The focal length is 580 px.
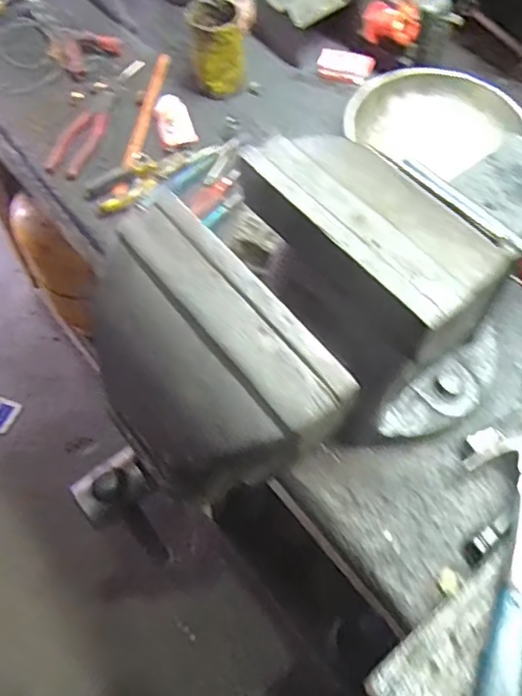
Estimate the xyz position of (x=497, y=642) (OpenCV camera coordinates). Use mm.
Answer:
(194, 241, 477)

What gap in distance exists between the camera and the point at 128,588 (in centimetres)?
131.0

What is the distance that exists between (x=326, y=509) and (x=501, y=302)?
333 millimetres

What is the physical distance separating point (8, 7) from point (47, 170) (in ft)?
1.274

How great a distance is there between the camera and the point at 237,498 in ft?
4.369

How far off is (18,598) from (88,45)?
1142mm

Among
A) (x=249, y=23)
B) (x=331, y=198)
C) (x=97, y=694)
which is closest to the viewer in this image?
(x=331, y=198)

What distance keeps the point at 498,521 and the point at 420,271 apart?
1.002ft

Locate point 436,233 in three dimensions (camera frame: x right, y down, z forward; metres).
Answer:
(0.128, -0.084, 0.420)

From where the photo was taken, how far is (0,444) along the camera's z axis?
147.2 centimetres

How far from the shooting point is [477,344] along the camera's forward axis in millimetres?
624

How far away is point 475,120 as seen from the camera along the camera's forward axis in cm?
80.7

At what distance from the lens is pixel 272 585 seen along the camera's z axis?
127.2 centimetres

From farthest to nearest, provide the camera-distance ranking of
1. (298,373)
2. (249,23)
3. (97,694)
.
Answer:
(97,694) > (249,23) > (298,373)

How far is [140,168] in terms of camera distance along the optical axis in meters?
0.789

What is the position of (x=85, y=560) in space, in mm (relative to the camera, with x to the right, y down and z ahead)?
(-400, 484, 1330)

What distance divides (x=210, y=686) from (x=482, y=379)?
97.2 centimetres

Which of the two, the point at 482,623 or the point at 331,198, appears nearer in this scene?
the point at 331,198

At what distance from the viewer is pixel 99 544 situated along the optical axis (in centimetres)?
133.8

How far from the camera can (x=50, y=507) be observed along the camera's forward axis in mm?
1389

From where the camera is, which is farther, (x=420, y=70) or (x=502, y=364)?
(x=420, y=70)

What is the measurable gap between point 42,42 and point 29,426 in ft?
3.033

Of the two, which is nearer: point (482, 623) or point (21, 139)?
point (482, 623)
